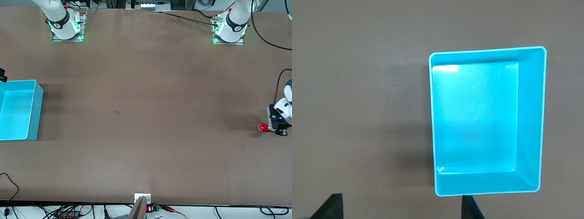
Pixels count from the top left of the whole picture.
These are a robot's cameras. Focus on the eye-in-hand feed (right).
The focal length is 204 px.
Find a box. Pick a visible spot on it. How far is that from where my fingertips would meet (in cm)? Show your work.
Where the fingertips would meet: pixel (404, 200), depth ≈ 16.4 cm
Box: pixel (479, 126), depth ≈ 53.7 cm
Forward = object depth − fingertip depth = 53.7 − 16.4 = 37.3 cm
Right of the fingertips ≈ 17.6 cm
Down from the fingertips ≈ -6.0 cm
Straight-line distance = √(forward² + right² + down²) = √(37.3² + 17.6² + (-6.0)²) = 41.7 cm
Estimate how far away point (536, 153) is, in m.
0.458
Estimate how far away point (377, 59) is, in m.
0.516
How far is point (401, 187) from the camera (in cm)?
57.2
